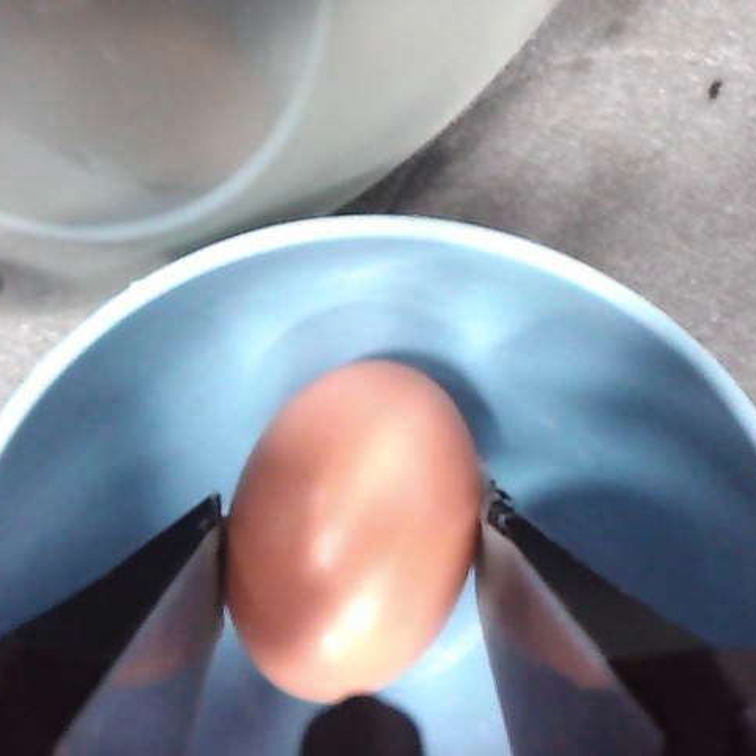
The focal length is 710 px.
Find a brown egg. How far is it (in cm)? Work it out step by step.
Position in the image: (355, 520)
Edges: (288, 690), (416, 370)
Span in the image = √((416 − 288)² + (690 − 370)²) = 345 px
Physical span ≈ 5.6 cm
Distance from the camera = focal length × physical span ÷ span in the image = 710 × 5.6 ÷ 345 = 11.5 cm
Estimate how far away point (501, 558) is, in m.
0.110
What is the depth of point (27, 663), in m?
0.061
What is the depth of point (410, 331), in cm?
12.6
